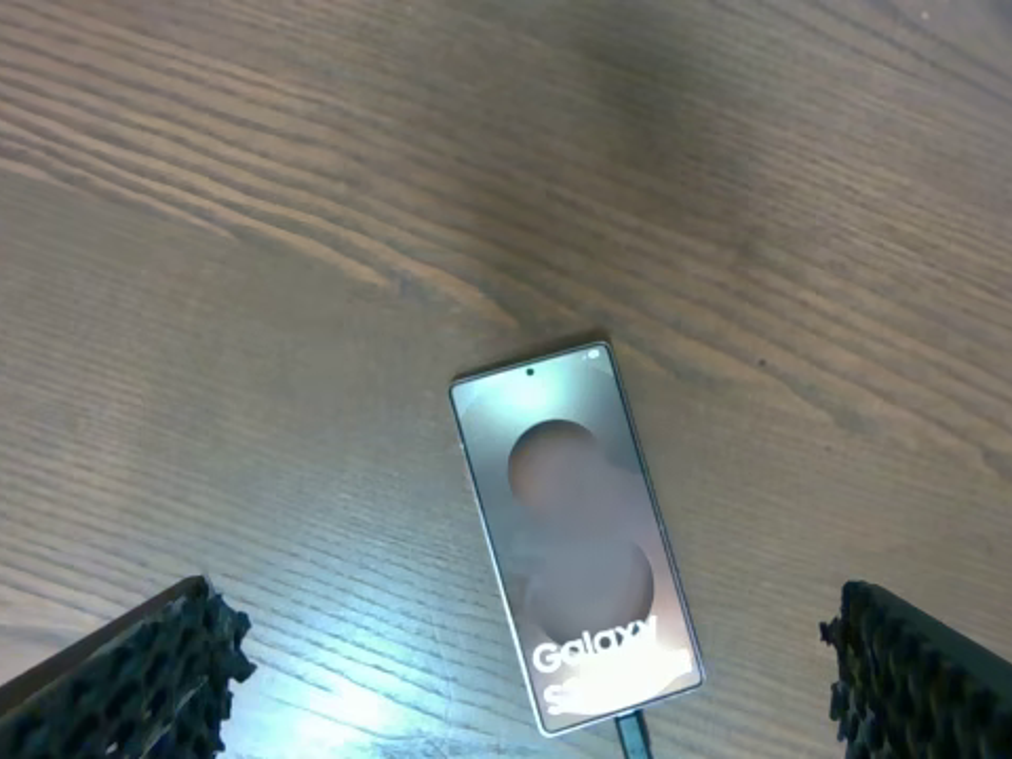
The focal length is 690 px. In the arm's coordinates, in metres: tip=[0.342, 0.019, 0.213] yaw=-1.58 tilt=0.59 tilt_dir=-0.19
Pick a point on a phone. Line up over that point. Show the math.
Phone: pixel (576, 536)
Where the gripper would land: (491, 513)
Gap right in the picture ≈ 0.038 m
Gap up in the picture ≈ -0.010 m
Picture right, in the arm's axes = (cos(yaw), sin(yaw)) = (cos(-1.58), sin(-1.58)) = (-0.009, -1.000)
Picture up, in the arm's axes = (-sin(yaw), cos(yaw)) = (1.000, -0.009)
Move = gap right · picture right + gap up · picture up = 0.038 · (-0.009, -1.000) + (-0.010) · (1.000, -0.009) = (-0.010, -0.038) m
New position = tip + move = (0.342, 0.019) + (-0.010, -0.038) = (0.332, -0.019) m
Distance to move = √((-0.010)² + (-0.038)²) = 0.039 m
Lined up before the move (within 0.02 m)? 0.039 ≥ 0.02, so no
